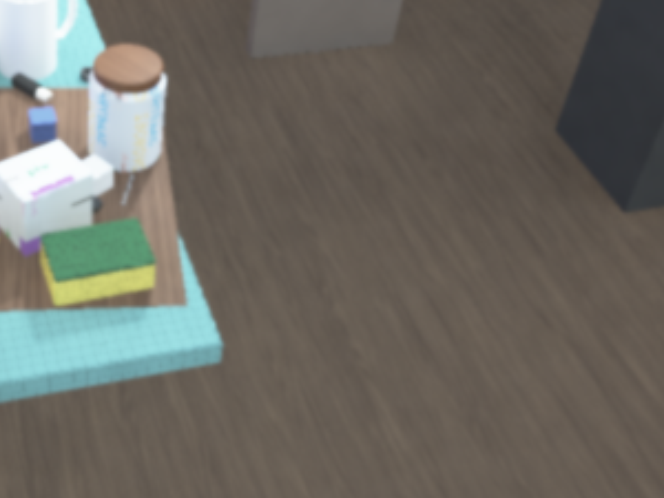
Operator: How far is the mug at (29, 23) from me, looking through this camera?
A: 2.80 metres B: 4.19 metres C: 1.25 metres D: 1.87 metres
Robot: C
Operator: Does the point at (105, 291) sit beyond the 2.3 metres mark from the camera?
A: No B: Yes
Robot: A
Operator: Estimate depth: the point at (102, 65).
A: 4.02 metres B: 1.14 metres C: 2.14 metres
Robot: B
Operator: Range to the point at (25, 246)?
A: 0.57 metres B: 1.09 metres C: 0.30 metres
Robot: B
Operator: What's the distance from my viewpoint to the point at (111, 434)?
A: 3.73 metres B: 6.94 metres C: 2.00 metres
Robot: C
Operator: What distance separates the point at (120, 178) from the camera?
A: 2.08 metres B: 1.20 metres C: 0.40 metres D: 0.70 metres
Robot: B
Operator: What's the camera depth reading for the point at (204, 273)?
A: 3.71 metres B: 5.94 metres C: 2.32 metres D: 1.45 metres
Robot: C
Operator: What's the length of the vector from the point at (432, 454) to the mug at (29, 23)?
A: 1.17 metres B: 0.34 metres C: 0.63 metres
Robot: A
